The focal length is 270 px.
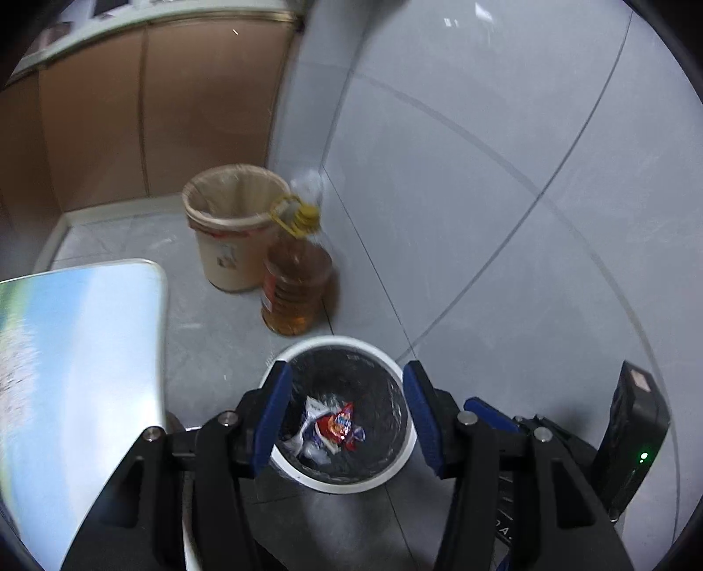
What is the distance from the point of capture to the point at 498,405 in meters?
0.261

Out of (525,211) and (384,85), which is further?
(384,85)

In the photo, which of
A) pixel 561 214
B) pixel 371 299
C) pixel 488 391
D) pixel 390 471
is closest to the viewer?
pixel 561 214

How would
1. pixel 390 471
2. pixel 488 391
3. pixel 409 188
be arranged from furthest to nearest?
pixel 409 188 > pixel 390 471 > pixel 488 391

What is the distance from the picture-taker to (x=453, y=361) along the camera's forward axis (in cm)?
33.4

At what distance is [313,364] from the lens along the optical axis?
1.447ft

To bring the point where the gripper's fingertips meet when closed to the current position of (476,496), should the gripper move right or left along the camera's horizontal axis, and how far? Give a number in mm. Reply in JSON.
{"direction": "right", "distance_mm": 32}

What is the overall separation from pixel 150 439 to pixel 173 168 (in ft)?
3.141

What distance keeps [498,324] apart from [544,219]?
0.124 m

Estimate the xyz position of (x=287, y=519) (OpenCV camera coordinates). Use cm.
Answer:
(-12.9, 47.8, 41.5)

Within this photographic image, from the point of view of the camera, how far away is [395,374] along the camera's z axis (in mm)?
423

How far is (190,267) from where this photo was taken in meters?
0.732

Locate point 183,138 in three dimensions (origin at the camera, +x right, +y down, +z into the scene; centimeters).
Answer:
(-52.5, -50.3, 63.4)

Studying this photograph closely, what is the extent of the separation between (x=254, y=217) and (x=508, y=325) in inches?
19.95

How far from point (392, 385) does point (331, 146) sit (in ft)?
2.008

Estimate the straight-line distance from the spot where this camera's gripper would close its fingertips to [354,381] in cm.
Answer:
37.6

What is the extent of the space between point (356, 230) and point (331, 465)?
1.573 feet

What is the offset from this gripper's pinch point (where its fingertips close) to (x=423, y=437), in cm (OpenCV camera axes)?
(2.8, 1.7, -4.5)

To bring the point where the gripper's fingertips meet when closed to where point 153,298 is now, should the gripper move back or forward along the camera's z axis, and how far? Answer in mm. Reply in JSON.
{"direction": "forward", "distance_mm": 43}

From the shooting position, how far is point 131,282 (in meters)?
0.174

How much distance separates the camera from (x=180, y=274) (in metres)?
0.704

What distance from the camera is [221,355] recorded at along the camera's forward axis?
1.996 feet

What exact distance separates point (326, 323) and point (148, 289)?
0.600m

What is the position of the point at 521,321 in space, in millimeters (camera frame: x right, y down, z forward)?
(179, 27, 236)

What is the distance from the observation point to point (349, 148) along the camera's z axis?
55.9cm

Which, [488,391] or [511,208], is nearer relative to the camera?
[511,208]

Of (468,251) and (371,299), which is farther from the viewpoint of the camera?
(371,299)
